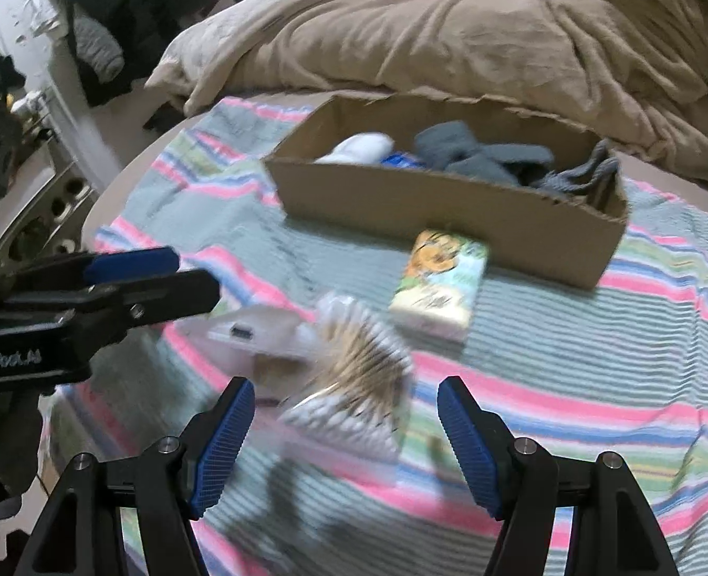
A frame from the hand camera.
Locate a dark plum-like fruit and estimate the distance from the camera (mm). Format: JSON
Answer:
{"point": null, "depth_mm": null}
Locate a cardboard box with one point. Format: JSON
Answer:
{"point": [456, 214]}
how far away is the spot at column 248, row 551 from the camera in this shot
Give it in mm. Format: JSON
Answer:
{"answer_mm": 122}
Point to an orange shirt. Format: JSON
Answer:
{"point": null}
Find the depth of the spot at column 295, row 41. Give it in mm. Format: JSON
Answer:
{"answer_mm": 462}
